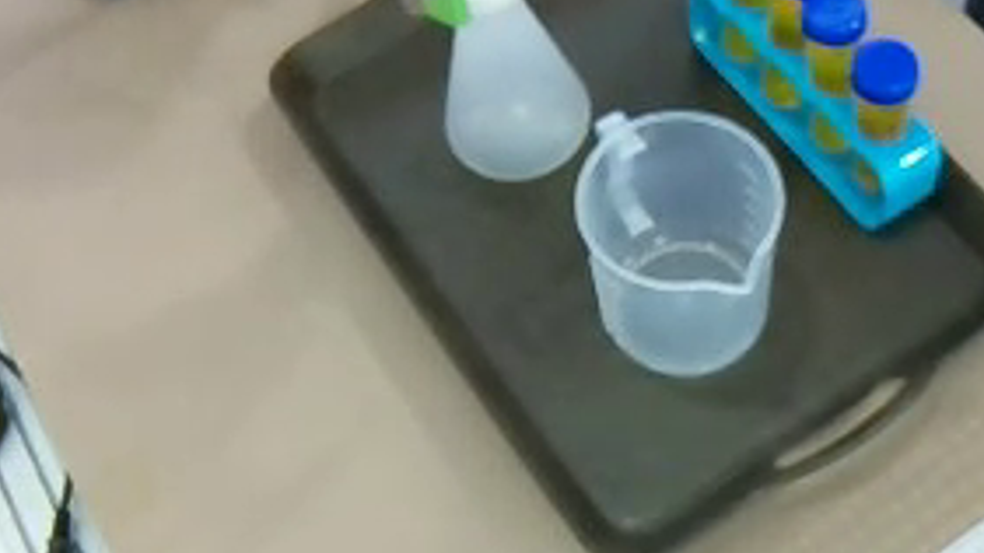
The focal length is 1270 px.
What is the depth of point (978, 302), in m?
0.67
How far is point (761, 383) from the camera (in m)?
0.66
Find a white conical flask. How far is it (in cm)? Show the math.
Position in the image: (520, 106)
Edges: (453, 61), (569, 61)
Apparent size = 569 - 453 = 116 px
Physical size ≈ 6.2 cm
Distance = focal length * physical size / apparent size = 1270 * 6.2 / 116 = 67.9 cm
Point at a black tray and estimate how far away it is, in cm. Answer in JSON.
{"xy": [646, 456], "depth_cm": 65.0}
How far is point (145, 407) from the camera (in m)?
0.68
